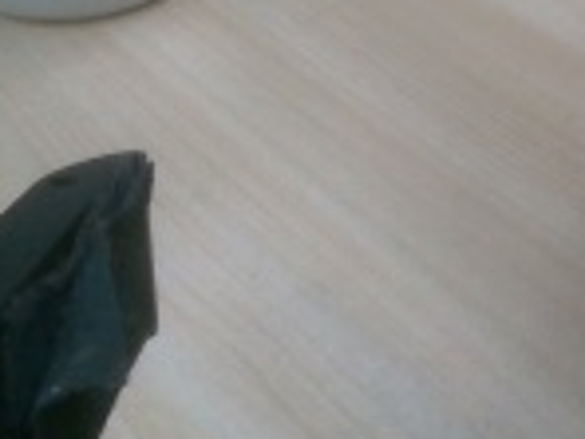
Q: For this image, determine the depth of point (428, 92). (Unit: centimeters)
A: 20
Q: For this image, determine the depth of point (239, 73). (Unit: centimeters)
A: 21
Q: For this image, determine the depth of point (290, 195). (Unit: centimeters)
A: 19
